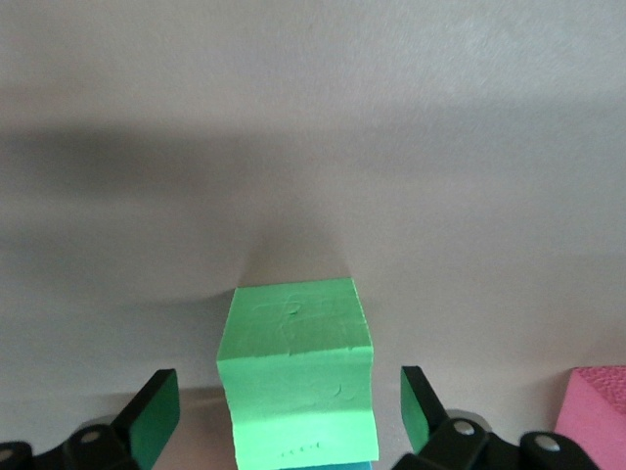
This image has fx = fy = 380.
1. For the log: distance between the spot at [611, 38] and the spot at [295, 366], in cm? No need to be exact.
19 cm
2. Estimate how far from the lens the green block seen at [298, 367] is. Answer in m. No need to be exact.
0.14 m
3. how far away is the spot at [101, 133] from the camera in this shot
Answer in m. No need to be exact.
0.17 m
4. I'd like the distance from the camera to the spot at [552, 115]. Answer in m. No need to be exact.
0.17 m
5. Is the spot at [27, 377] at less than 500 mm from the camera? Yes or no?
yes
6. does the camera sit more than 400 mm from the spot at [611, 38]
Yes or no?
no
